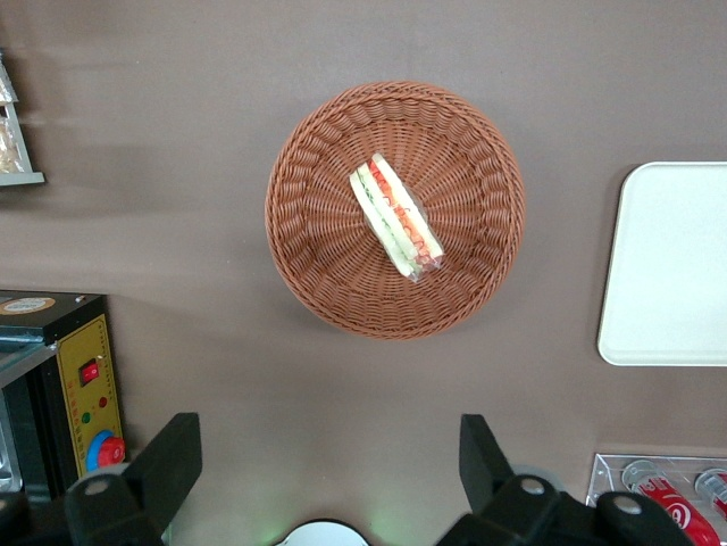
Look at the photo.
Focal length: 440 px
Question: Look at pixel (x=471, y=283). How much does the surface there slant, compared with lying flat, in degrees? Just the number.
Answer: 58

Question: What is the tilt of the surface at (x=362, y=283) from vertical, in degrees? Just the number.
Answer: 90

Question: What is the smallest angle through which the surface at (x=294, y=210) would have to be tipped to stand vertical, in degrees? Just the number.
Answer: 31

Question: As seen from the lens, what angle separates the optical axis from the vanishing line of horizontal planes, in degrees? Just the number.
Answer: 74

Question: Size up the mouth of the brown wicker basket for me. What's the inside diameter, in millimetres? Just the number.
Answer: 272

